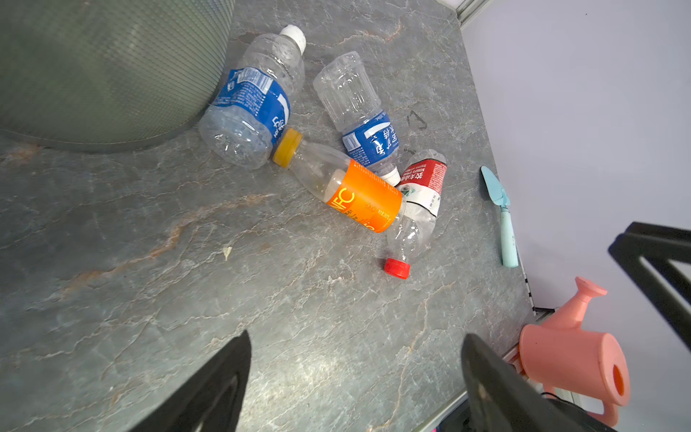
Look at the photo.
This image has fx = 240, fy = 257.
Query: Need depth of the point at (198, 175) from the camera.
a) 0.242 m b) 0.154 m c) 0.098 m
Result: a) 0.242 m
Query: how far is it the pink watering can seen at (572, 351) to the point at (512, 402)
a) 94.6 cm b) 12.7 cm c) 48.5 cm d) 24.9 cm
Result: c) 48.5 cm
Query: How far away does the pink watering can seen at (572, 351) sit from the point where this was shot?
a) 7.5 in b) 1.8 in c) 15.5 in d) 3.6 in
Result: c) 15.5 in
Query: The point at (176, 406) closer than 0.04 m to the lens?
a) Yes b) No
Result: b) No
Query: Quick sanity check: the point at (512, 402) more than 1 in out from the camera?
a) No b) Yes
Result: b) Yes
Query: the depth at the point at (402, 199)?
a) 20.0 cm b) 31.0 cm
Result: b) 31.0 cm
